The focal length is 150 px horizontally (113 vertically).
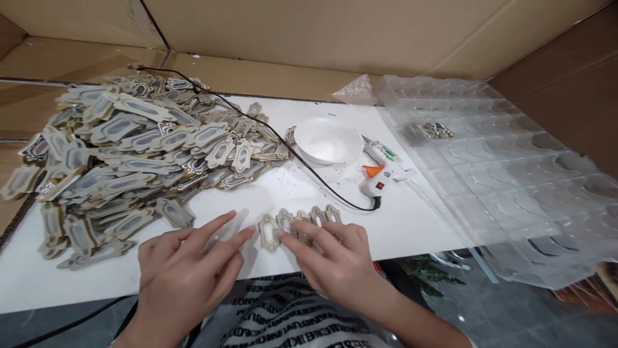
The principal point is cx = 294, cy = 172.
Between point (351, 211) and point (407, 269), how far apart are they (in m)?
0.96

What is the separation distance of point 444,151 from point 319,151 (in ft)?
0.88

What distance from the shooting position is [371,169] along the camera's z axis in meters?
0.27

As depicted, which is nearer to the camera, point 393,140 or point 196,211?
point 196,211

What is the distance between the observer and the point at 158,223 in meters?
0.20

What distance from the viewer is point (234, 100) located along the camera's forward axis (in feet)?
1.04

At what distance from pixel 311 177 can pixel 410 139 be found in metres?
0.26

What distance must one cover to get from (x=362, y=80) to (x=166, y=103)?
39.3 cm

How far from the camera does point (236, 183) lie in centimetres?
21.9

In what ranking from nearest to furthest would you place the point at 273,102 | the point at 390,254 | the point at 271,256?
the point at 271,256 < the point at 390,254 < the point at 273,102

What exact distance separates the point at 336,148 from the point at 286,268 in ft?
0.81

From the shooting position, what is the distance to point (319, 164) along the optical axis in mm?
275

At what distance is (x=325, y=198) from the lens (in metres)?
0.24

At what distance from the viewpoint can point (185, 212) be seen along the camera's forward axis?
0.642 feet

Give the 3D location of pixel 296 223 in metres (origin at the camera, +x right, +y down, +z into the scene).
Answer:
(0.002, 0.079, 0.176)

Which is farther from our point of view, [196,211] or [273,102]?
[273,102]

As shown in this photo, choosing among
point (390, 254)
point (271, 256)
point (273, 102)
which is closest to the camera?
point (271, 256)

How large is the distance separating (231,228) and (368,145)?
11.48 inches

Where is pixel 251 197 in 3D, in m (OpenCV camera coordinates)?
(-0.064, 0.049, 0.226)

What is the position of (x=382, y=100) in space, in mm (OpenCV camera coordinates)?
(213, -234, 372)

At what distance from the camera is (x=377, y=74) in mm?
422

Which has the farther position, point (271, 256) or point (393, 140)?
point (393, 140)

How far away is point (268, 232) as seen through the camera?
20.7 cm
